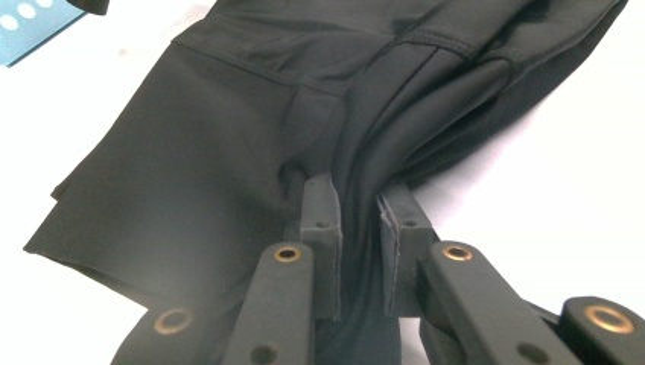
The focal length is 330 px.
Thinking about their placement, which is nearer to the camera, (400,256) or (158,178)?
(400,256)

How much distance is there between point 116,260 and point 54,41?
9.09 inches

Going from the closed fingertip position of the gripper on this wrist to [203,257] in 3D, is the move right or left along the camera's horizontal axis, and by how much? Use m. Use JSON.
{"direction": "left", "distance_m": 0.058}

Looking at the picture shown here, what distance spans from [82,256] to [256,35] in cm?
15.3

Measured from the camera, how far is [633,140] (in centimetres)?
13.6

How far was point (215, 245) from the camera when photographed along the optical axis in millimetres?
138

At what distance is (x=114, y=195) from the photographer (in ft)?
0.553

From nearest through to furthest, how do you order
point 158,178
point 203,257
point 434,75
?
point 434,75
point 203,257
point 158,178

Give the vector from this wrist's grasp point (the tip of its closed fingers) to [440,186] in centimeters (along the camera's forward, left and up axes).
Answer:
(2.4, -4.0, 0.5)

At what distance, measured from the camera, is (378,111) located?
95mm

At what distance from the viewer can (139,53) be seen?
232mm

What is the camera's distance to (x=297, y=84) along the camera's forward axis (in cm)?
18.0

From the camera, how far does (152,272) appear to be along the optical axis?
0.141 meters

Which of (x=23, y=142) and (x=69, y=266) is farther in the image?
(x=23, y=142)

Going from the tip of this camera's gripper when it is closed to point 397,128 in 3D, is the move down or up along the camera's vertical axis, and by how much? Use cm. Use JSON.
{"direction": "up", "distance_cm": 2.2}

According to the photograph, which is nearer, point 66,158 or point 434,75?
point 434,75

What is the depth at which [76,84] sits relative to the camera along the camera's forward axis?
230 millimetres

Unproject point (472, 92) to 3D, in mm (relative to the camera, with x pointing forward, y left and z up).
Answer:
(93, -43, 26)

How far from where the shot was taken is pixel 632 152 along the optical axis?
0.133 m

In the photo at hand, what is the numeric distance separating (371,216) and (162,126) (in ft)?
0.474

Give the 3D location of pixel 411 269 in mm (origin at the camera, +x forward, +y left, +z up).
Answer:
(77, -21, -21)

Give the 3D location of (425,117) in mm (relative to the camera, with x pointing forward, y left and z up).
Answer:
(92, -29, 18)

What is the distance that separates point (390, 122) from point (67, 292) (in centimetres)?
16.2

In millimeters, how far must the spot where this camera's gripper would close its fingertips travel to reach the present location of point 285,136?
66

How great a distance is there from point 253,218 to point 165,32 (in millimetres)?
179

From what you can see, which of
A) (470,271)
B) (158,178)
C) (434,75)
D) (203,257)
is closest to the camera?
(470,271)

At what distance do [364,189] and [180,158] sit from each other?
118 mm
